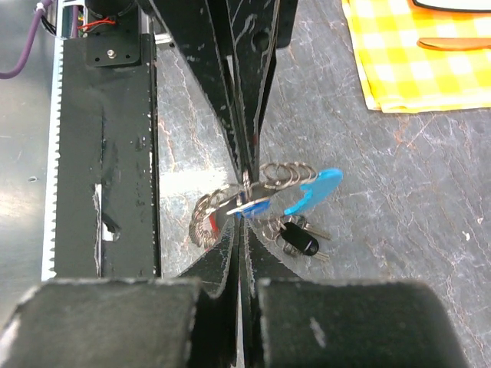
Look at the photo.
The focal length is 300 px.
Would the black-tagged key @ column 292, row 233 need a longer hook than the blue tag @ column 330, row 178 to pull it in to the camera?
yes
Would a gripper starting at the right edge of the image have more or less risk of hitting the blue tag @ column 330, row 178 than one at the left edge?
more
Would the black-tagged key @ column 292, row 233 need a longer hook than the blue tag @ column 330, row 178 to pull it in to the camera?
yes
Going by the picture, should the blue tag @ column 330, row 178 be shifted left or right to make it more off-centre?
right
